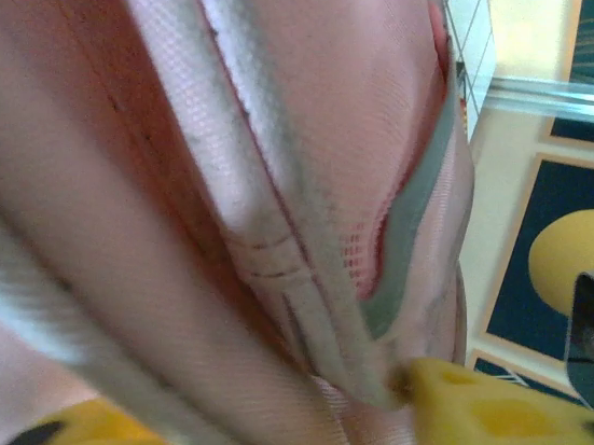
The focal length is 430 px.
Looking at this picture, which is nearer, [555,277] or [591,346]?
[591,346]

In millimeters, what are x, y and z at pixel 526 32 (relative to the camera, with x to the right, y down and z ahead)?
(329, -272, 593)

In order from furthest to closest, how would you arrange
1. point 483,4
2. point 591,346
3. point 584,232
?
point 584,232
point 483,4
point 591,346

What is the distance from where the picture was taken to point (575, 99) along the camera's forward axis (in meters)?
0.68

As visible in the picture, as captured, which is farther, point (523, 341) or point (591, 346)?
point (523, 341)

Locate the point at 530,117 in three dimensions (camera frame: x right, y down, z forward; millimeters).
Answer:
(408, -182, 723)

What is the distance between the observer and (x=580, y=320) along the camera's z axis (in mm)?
134

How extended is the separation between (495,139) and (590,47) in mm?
201

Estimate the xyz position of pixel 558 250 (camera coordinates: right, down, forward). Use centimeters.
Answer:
(42.1, 4.5, 66.7)

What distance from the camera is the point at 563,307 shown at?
0.65 m

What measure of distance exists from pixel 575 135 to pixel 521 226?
0.18m

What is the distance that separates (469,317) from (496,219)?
17.3 cm

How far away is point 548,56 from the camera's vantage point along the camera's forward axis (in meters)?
0.63

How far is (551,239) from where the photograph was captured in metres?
0.68

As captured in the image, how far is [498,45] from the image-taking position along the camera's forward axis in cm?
64.6

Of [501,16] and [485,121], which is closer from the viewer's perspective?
[501,16]

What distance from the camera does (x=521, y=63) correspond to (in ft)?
2.19

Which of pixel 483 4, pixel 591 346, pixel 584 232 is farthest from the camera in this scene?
pixel 584 232

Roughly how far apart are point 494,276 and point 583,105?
316mm

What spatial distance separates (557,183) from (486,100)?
0.19m

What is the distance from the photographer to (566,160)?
0.69 metres

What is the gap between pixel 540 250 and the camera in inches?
26.72

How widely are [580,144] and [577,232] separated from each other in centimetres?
14.7
